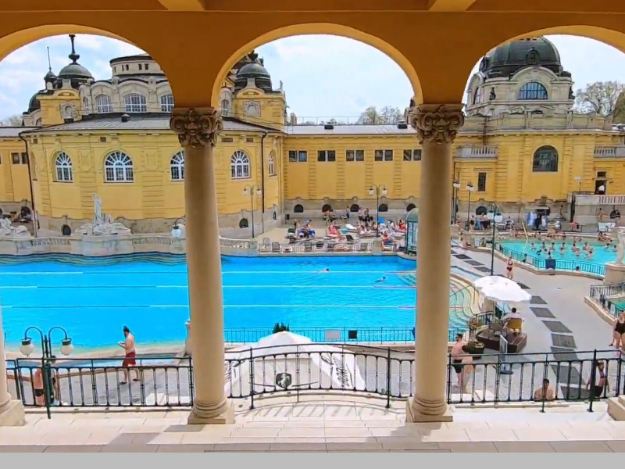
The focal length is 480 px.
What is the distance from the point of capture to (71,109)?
125ft

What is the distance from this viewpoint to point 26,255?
83.6 ft

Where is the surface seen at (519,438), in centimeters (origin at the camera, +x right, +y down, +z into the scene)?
(204, 200, 473)

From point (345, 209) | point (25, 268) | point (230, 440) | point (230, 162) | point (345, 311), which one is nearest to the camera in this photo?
point (230, 440)

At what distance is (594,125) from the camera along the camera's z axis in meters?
34.2

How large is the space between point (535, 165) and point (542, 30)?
106 ft

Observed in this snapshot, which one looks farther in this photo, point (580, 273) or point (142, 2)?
point (580, 273)

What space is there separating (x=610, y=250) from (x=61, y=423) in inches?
1115

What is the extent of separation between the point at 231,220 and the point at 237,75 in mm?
14363

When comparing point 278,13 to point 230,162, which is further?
point 230,162

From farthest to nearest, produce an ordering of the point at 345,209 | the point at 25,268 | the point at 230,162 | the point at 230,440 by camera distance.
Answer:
1. the point at 345,209
2. the point at 230,162
3. the point at 25,268
4. the point at 230,440

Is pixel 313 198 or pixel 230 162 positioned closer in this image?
pixel 230 162

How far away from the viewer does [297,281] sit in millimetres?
21307

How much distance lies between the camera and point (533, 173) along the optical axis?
34.5 meters

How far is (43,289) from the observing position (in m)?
20.5

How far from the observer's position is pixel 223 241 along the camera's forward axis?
84.2ft

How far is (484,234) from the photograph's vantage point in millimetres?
29458

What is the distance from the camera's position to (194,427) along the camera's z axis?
18.5ft

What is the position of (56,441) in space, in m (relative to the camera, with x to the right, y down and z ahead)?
(-2.53, 2.05, 4.82)

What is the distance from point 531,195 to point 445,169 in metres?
33.0

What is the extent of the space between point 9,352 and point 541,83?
3866 cm

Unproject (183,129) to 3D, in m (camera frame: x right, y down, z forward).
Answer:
(-1.39, -1.13, 5.23)

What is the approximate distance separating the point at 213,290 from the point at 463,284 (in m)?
15.8
